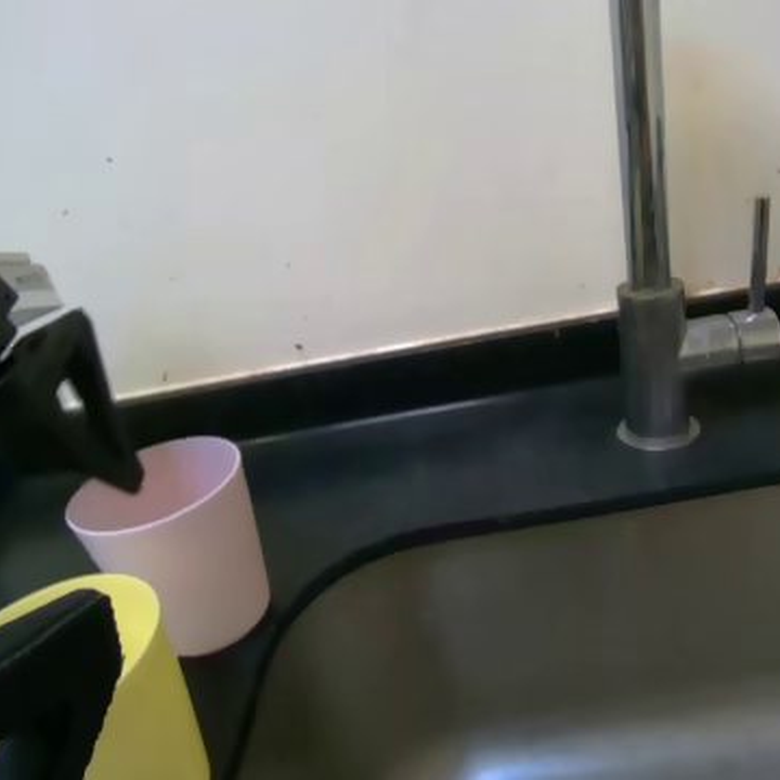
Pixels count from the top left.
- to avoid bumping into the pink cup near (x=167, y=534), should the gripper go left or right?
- right
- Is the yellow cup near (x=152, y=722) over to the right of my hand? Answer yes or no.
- no
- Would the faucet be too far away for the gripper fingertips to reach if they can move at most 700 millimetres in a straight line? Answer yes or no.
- no
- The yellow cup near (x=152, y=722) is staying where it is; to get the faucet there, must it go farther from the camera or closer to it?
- closer
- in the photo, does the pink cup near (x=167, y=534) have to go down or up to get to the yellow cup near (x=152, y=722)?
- down
